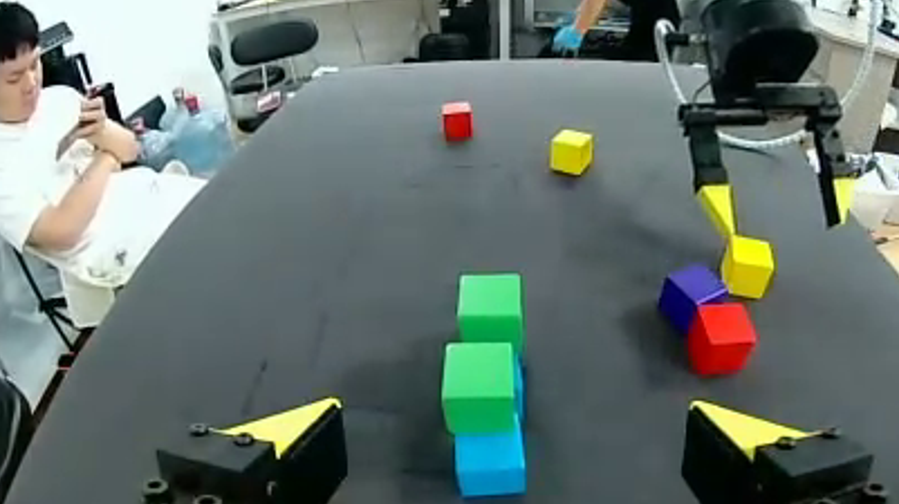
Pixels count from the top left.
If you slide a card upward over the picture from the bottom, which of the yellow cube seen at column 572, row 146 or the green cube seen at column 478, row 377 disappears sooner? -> The green cube
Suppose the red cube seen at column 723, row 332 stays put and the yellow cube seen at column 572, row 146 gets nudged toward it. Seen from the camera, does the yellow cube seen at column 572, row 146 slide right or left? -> Right
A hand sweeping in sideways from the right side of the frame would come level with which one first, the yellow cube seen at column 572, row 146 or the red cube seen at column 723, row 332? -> The red cube
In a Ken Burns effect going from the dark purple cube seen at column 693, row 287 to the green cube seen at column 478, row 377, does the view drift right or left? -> Left
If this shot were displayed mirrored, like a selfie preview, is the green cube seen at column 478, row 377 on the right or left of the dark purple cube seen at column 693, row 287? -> Right
